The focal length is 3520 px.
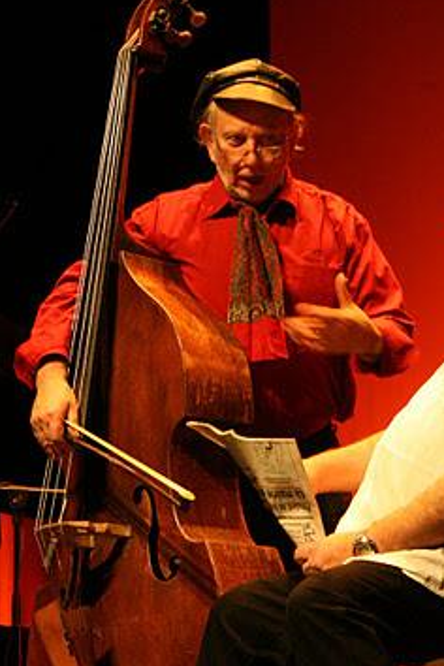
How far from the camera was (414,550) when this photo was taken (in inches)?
206

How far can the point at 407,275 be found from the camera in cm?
1124

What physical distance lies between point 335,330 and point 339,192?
16.4 feet

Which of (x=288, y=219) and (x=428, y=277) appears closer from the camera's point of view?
(x=288, y=219)

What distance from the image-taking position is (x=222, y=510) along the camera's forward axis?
6009 mm

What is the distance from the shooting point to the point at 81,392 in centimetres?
643

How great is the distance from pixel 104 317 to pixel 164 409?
0.42 m

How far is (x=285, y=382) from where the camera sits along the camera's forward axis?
21.9ft

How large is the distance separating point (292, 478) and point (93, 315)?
0.95 metres

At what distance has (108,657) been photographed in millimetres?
6044

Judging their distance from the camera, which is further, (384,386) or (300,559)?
(384,386)

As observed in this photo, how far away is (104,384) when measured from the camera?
253 inches

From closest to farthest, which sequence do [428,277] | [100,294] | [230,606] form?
[230,606]
[100,294]
[428,277]

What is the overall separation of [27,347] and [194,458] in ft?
2.97

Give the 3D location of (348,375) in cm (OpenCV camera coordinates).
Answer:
(25, 8, 684)

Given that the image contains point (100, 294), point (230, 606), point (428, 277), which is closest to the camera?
point (230, 606)

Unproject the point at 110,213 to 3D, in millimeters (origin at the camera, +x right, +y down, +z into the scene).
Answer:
(-208, -222, 6541)

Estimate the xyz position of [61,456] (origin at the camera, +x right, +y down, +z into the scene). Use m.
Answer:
(-0.29, 0.22, 6.38)

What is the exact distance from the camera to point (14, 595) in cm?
838

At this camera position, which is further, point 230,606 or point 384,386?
point 384,386

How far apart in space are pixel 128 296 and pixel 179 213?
0.61 m

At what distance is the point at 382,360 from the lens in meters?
6.66

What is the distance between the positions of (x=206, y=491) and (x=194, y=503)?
41mm
